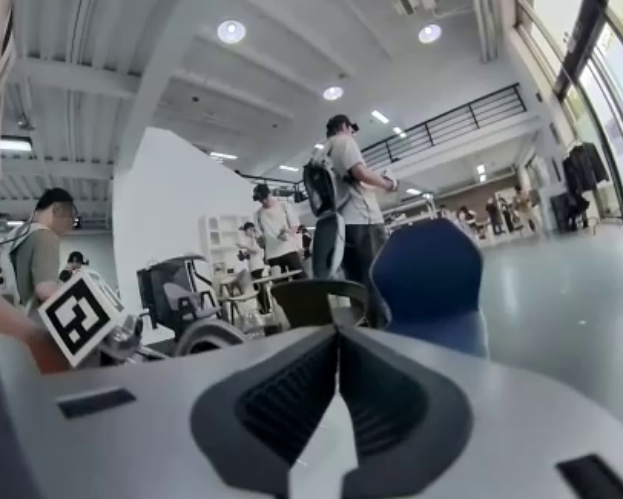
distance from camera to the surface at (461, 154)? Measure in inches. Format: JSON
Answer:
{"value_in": 182.3}
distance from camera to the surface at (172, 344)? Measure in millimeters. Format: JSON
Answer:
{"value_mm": 1350}
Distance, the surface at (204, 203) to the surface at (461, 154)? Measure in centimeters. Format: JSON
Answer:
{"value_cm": 587.6}
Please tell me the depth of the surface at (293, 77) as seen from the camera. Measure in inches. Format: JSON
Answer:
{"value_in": 220.4}
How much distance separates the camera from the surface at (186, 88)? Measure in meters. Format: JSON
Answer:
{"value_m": 5.117}
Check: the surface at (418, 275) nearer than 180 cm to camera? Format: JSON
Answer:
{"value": true}
